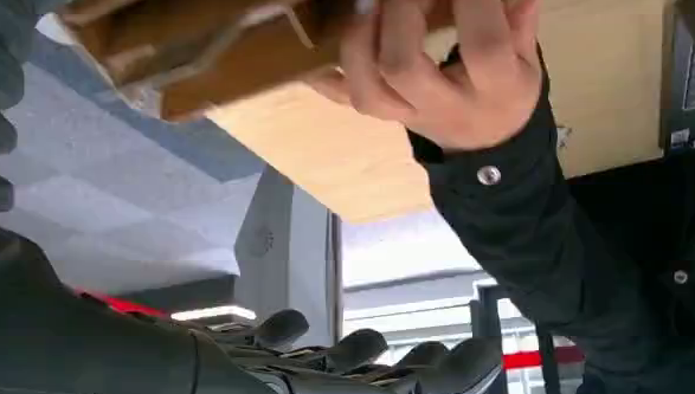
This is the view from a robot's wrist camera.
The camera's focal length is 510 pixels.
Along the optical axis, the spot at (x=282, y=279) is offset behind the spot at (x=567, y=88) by 91.5 centimeters.
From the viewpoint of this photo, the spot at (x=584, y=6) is 40.0 centimeters away.
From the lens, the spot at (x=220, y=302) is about 339.5 centimeters away.
